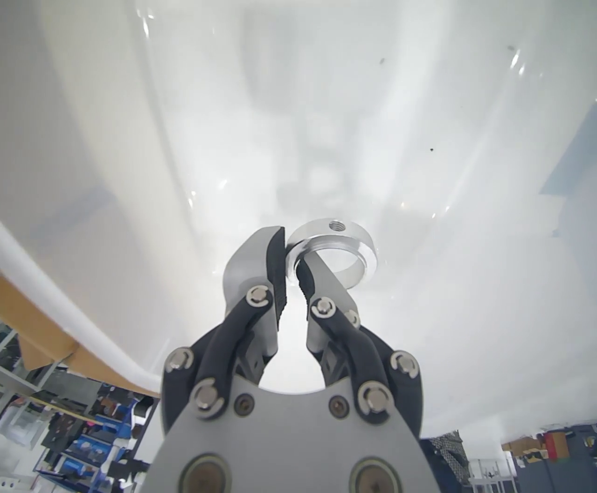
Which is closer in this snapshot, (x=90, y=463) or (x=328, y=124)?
(x=328, y=124)

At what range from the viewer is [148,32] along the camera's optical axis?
0.321 feet

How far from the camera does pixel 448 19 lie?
0.080 metres

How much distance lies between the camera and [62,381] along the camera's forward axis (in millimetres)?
2879

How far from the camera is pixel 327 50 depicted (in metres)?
0.094

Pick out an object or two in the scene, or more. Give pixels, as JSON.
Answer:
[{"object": "silver metal ring", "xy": [346, 236]}]

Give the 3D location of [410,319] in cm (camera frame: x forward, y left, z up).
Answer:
(21.4, -11.7, -6.9)

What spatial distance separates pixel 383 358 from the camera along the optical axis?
0.075 metres

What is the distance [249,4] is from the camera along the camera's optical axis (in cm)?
8.7

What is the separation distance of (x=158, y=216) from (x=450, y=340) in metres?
0.311

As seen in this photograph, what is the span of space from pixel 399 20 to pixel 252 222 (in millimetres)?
132

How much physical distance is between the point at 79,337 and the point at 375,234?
17.5cm

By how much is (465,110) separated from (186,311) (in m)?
0.301

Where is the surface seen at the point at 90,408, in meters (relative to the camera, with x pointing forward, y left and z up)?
(2.793, 2.753, -2.186)

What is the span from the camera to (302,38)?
93mm

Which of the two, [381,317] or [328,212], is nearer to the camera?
[328,212]

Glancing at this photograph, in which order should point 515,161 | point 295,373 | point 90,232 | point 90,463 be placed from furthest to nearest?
point 90,463, point 295,373, point 90,232, point 515,161

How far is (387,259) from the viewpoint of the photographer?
0.168 meters
